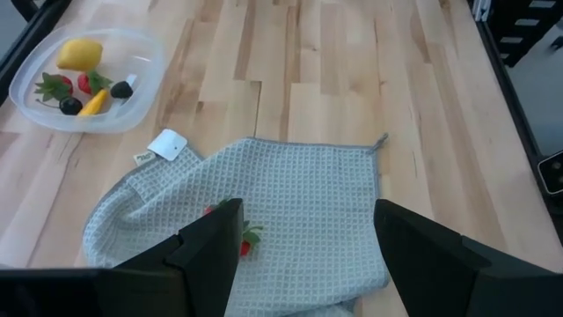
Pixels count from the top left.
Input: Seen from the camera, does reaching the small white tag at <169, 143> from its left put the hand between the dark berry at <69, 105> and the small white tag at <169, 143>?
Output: Yes.
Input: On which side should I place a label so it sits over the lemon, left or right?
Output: Left.
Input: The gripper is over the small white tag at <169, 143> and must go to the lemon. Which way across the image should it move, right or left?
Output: Left.
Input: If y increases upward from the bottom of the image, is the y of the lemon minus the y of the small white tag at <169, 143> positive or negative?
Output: Positive.
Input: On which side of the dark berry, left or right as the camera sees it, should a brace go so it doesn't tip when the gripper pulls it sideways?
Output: Right.
